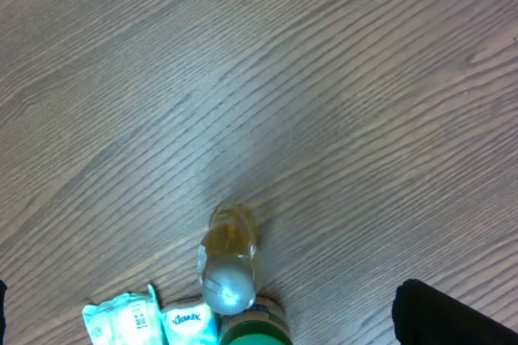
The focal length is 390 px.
Measured only along the gripper's pointing direction, how far away from the fingertips is the bottle @ (227, 248) (inches)? Just the number.
5.1

so is the bottle @ (227, 248) left of the tool tip or what
(Y/N)
N

